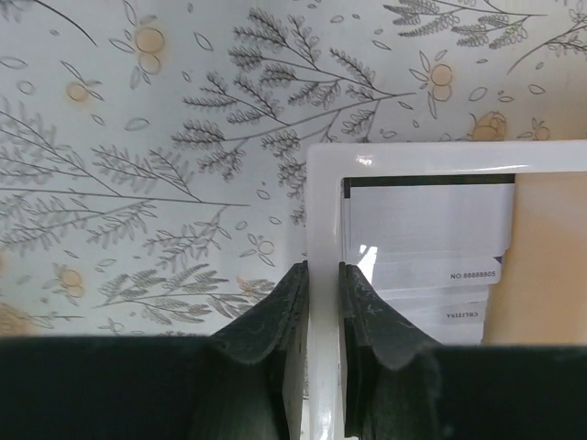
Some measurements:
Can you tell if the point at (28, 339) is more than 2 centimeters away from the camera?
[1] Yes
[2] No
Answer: 1
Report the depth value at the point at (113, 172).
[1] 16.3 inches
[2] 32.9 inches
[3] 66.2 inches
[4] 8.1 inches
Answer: 4
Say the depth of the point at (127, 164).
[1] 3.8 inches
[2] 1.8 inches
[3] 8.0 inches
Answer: 3
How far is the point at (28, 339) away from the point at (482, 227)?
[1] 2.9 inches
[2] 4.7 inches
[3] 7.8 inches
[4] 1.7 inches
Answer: 3
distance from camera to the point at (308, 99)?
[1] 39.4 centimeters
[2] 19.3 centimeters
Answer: 2
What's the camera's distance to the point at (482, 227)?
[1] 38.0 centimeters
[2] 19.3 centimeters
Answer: 2
